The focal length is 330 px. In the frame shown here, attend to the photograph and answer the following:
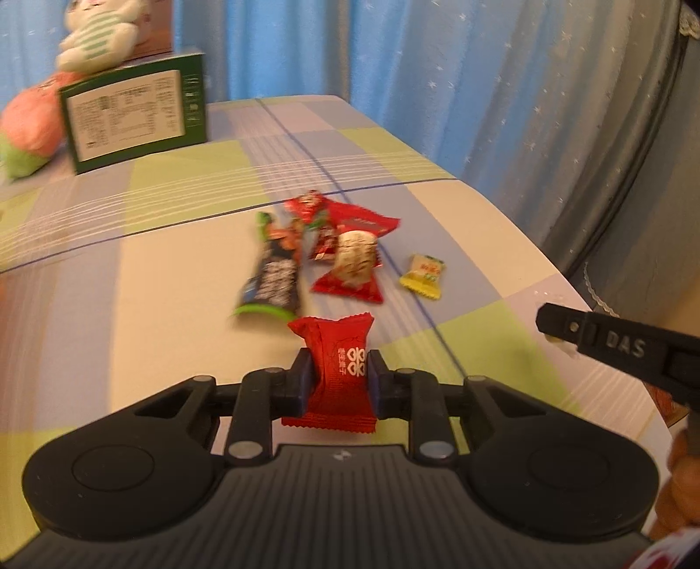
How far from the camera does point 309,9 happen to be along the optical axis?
1.722ft

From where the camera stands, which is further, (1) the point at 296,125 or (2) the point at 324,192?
(1) the point at 296,125

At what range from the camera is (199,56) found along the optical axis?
12.26 inches

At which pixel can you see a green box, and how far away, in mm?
[131,117], 319 mm

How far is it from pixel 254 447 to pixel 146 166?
40.0 centimetres

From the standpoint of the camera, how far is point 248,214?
29.0cm

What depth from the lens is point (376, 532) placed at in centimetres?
3.9

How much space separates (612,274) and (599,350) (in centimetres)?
108.2

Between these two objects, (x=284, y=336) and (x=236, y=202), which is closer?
(x=284, y=336)

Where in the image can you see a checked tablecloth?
(153, 272)

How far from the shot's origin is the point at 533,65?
0.629m

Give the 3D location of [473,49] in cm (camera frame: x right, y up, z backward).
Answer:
(31.6, 54.8, -59.7)

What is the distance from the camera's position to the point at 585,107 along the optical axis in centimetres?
64.9

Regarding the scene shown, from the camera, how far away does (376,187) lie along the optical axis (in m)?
0.348

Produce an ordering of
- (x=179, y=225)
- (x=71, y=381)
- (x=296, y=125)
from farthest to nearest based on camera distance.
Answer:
1. (x=296, y=125)
2. (x=179, y=225)
3. (x=71, y=381)

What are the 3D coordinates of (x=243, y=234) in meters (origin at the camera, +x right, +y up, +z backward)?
(-0.084, 0.037, -0.269)

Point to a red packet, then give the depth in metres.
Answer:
(339,372), 0.139 metres

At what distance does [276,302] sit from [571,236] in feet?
4.120

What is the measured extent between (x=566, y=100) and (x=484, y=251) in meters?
0.807

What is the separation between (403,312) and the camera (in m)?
0.231
